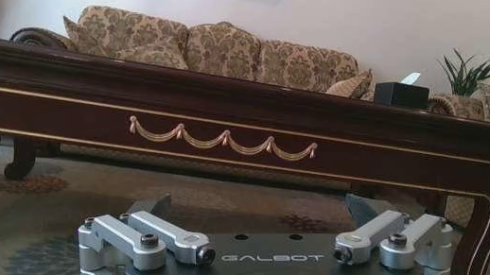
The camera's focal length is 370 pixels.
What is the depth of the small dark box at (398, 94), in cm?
111.0
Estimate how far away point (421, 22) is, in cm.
311.0
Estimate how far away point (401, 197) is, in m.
2.32
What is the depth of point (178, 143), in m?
0.88
